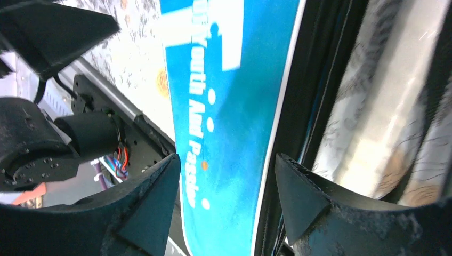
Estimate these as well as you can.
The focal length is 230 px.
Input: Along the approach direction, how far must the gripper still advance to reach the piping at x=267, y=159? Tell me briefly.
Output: Around 0.008 m forward.
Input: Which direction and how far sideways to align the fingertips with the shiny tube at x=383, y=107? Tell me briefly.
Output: From here, 0.107 m right.
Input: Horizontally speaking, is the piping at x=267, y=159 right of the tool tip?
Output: yes
